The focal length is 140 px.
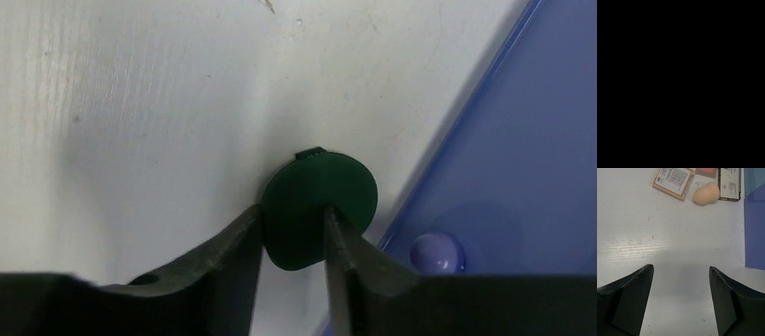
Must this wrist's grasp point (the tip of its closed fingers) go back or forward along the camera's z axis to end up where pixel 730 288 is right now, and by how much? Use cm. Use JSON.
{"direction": "back", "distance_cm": 6.6}

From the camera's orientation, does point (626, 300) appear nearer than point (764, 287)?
Yes

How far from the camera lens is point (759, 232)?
0.881ft

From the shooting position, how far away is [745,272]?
31.8cm

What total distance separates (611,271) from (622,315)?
0.218 meters

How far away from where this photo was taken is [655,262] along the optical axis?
28.7cm

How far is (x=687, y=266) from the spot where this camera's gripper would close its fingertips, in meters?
0.149

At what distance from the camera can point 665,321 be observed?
28.8 cm

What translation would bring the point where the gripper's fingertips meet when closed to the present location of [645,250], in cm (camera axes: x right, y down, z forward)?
(-7.2, -2.1, 13.5)

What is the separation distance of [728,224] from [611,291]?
0.291 meters

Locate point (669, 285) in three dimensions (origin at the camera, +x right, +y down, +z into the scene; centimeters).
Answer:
(-2.4, 7.0, 29.1)

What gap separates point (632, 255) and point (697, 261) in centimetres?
13.7

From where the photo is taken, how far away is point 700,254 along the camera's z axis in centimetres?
30.2

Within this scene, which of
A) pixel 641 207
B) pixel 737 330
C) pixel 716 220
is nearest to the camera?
pixel 737 330

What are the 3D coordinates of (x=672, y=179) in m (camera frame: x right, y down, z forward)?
(-0.018, -0.149, 0.284)

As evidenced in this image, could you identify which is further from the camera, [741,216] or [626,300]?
[741,216]

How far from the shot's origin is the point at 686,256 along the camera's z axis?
0.975ft

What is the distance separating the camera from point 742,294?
69 mm

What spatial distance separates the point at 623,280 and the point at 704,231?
0.234 m

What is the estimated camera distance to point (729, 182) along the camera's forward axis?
0.993ft

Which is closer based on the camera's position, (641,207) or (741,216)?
(641,207)

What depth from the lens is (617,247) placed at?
27.7cm

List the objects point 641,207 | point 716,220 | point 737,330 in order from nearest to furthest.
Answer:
point 737,330
point 641,207
point 716,220

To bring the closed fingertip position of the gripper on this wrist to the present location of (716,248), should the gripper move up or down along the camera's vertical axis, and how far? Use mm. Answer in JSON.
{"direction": "up", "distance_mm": 26}

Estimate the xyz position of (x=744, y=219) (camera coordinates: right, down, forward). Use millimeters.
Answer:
(151, -77, 319)

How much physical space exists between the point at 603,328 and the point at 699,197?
269 mm

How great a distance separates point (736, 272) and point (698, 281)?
0.093 meters
